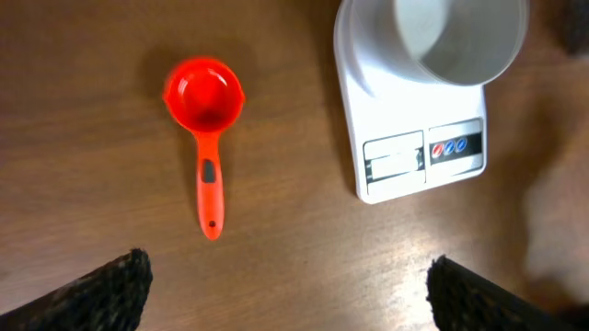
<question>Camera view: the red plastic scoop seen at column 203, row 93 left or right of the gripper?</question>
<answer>left</answer>
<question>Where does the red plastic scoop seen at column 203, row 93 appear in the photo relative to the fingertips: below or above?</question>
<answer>above</answer>
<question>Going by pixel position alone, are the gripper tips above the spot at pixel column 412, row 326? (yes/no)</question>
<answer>yes</answer>
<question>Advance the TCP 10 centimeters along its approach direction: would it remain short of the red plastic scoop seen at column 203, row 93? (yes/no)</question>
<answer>yes</answer>
